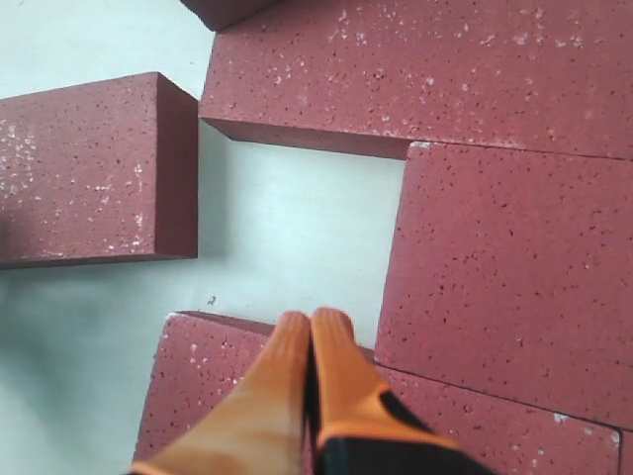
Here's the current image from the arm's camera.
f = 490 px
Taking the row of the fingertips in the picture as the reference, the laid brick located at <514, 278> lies above it.
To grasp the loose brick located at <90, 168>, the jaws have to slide left.
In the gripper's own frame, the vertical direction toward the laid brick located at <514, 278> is down.
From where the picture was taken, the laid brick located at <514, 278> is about 23.4 cm away.
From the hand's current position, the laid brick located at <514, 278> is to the right.
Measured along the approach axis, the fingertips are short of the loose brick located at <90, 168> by 21.0 cm.
